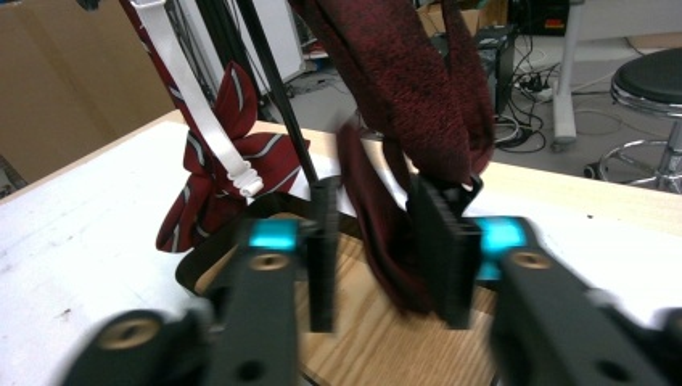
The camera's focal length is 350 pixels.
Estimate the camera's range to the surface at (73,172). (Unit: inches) Roughly 19.3 inches.
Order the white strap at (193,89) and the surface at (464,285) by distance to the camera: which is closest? Looks like the surface at (464,285).
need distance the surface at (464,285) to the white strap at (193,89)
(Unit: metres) It comes to 0.174 metres.
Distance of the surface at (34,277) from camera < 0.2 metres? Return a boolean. False
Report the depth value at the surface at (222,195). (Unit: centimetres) 24.9 centimetres.
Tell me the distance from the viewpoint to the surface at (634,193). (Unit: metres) 0.255 metres from the camera.
